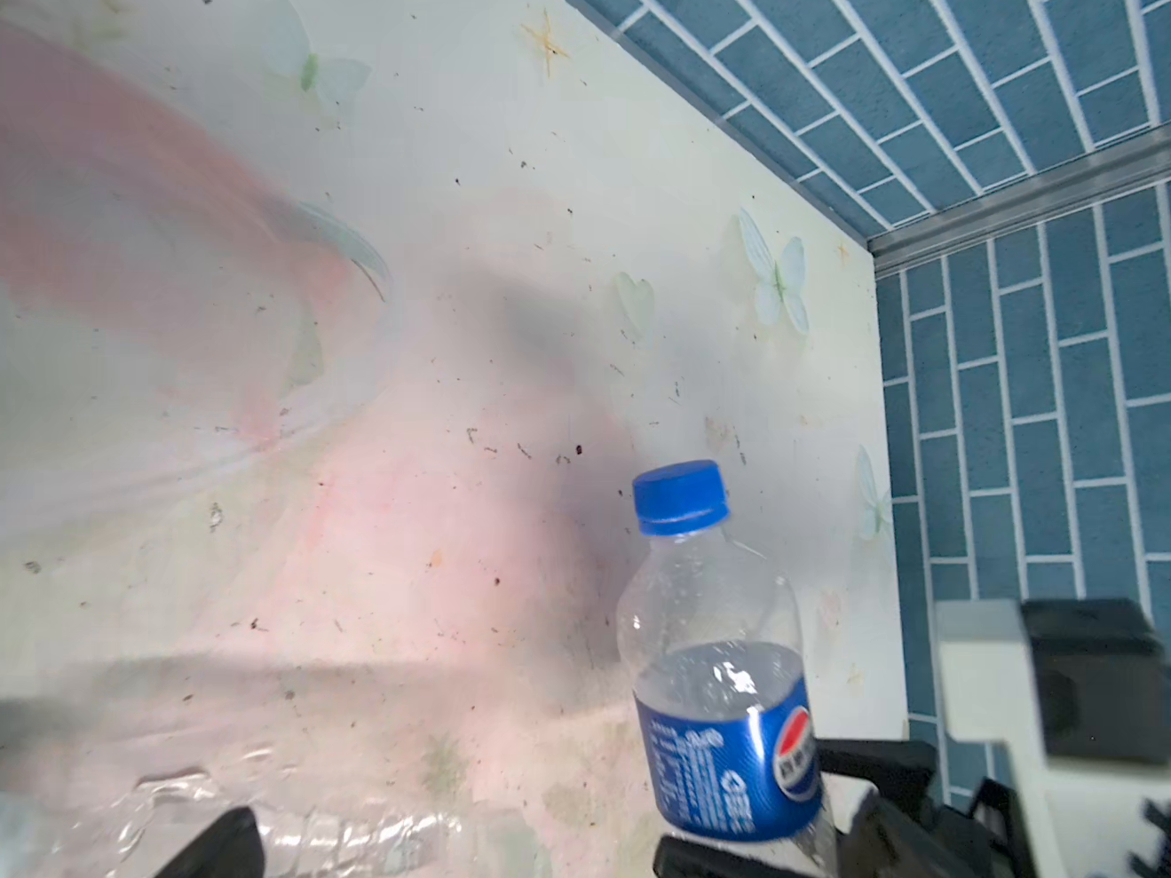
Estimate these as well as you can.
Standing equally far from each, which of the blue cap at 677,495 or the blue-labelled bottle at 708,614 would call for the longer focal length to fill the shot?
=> the blue cap
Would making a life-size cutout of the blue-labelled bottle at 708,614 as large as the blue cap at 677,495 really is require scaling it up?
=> no
